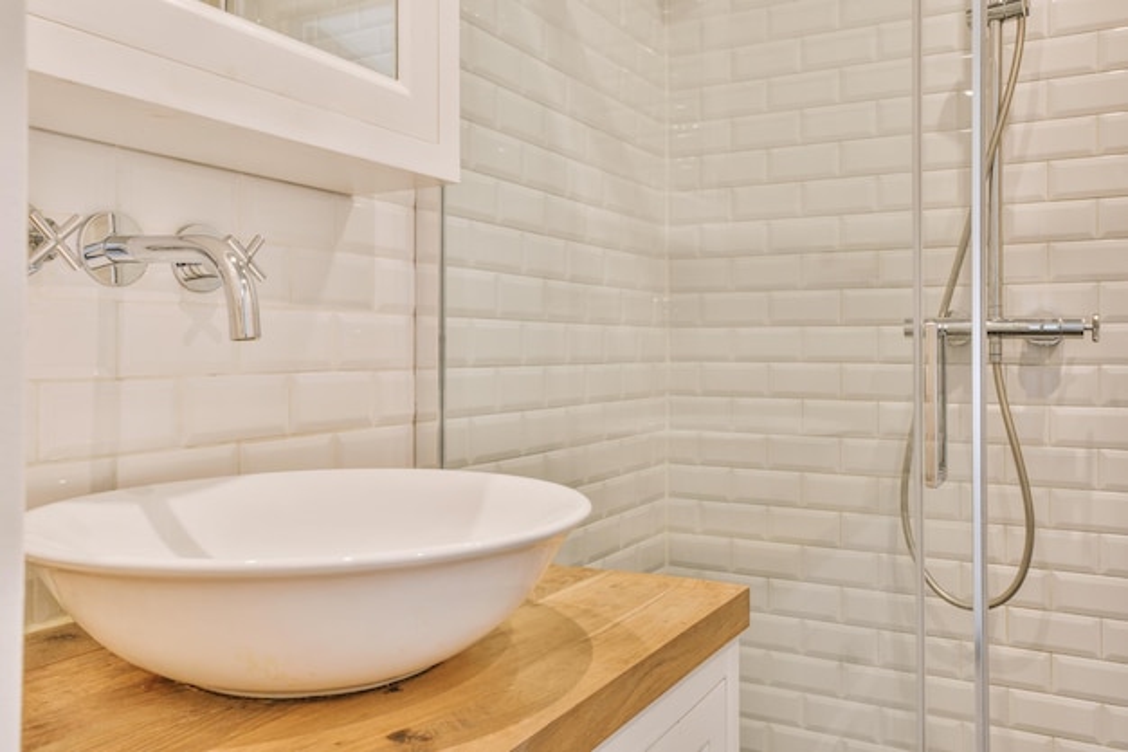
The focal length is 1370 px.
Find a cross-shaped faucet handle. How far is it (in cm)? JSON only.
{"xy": [49, 240], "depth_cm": 114.3}
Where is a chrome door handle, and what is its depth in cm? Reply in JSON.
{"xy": [936, 404], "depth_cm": 165.3}
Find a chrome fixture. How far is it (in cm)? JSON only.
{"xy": [137, 251], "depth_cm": 114.6}
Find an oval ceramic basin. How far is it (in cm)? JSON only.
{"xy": [301, 572], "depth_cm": 91.3}
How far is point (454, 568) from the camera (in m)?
0.963
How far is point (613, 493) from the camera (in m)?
1.779
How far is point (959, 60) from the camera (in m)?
1.677
